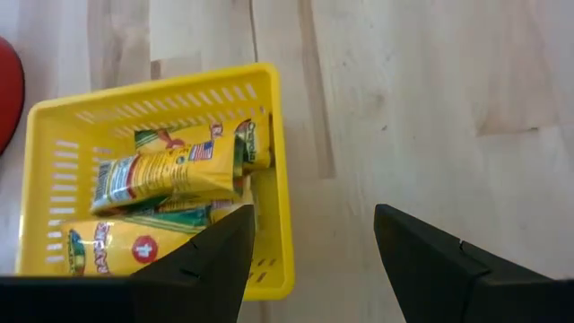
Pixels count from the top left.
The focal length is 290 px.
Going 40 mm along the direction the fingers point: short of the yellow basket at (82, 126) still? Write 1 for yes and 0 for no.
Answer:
1
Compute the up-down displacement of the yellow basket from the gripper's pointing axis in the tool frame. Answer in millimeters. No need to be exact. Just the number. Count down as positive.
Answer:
-15
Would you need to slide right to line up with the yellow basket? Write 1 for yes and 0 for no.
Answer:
0
